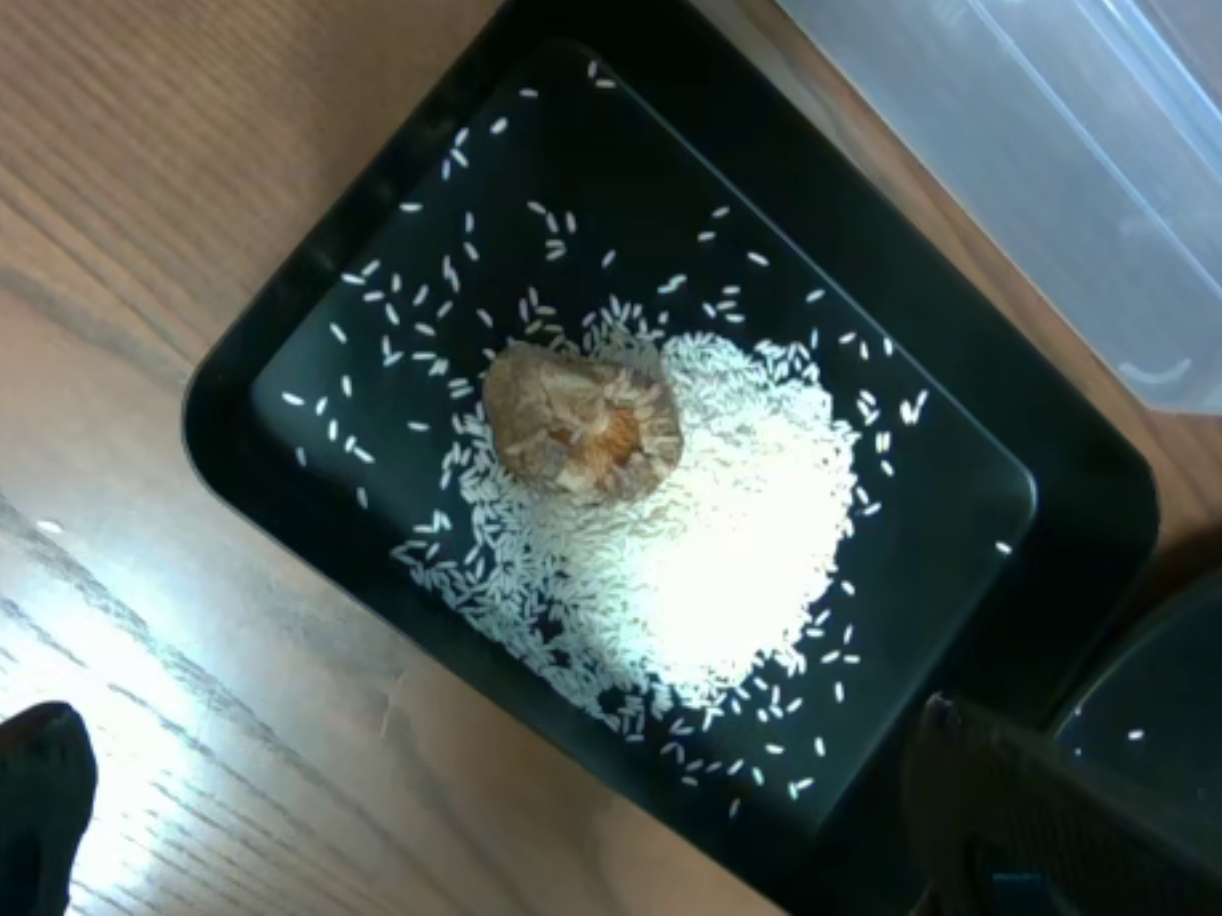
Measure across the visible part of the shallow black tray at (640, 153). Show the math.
Physical span: about 28.2 cm
Opposite edges: (363, 178), (1052, 705)
Span in pixels = sqrt((1052 - 363)^2 + (705 - 178)^2) = 867 px
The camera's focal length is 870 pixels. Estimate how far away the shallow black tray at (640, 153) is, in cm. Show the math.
Depth = focal length * physical span / span in pixels = 870 * 28.2 / 867 = 28.3 cm
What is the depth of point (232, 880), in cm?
26.3
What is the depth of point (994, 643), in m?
0.309
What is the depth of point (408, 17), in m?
0.265
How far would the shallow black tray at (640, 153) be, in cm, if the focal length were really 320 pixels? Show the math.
Depth = focal length * physical span / span in pixels = 320 * 28.2 / 867 = 10.4 cm
